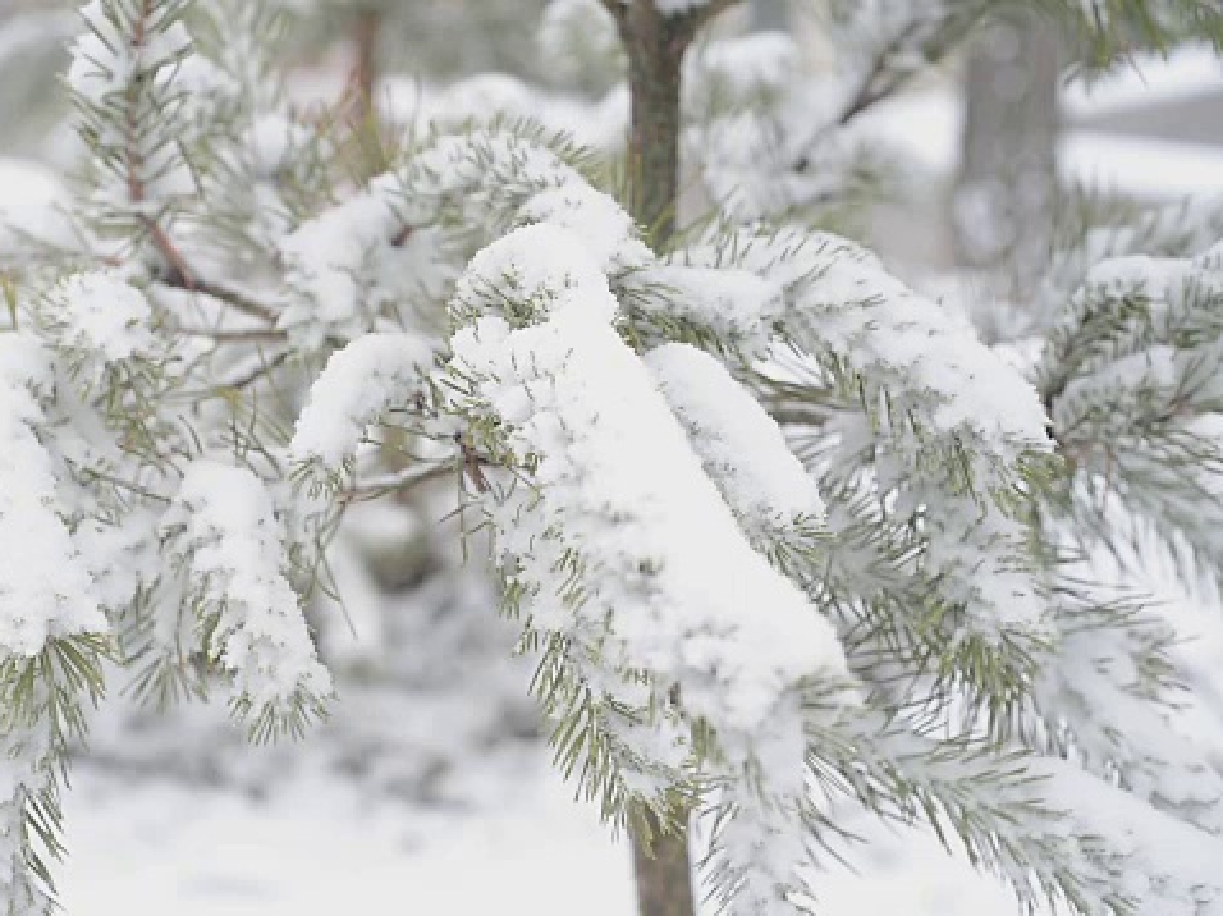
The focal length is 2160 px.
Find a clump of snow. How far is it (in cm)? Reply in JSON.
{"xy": [625, 510], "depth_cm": 83.9}
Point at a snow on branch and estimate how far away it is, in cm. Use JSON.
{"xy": [441, 229], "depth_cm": 124.5}
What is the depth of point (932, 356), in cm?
101.5
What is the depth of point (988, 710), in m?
1.159
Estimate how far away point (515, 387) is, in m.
0.922
